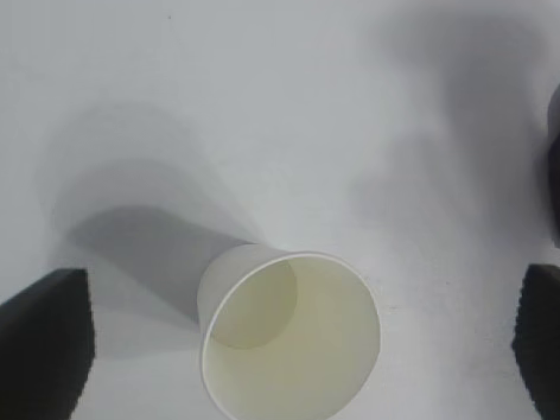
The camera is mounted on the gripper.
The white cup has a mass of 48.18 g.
How far into the scene is the cup at (290, 342), counting from the camera? Answer: About 31.2cm.
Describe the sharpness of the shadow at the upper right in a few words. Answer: Soft and blurry-edged
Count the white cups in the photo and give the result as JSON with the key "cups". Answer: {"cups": 1}
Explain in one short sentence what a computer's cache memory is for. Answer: Cache memory keeps frequently used data close to the processor so it can be accessed faster.
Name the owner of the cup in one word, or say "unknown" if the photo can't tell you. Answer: Unknown
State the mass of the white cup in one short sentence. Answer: The white cup has a mass of 48.18 g.
